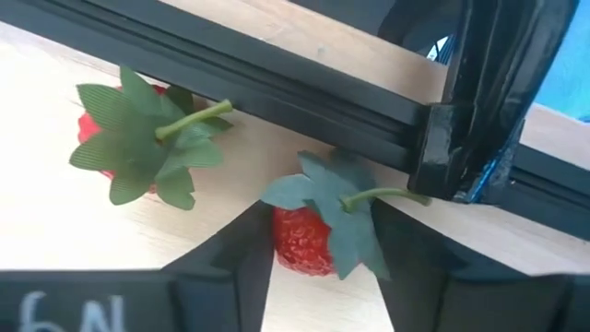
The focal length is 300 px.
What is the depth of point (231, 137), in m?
0.099
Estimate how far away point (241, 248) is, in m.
0.067
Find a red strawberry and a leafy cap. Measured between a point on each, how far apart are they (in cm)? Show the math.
Red strawberry: at (300, 242), depth ~ 8.9 cm
Leafy cap: at (370, 249), depth ~ 8.9 cm
Offset across the image ~ 2.1 cm
Depth offset = 8.9 - 8.9 = 0.0 cm
Total distance = sqrt(offset across the image**2 + depth offset**2) = sqrt(2.1**2 + 0.0**2) = 2.1 cm
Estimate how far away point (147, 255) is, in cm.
10.5
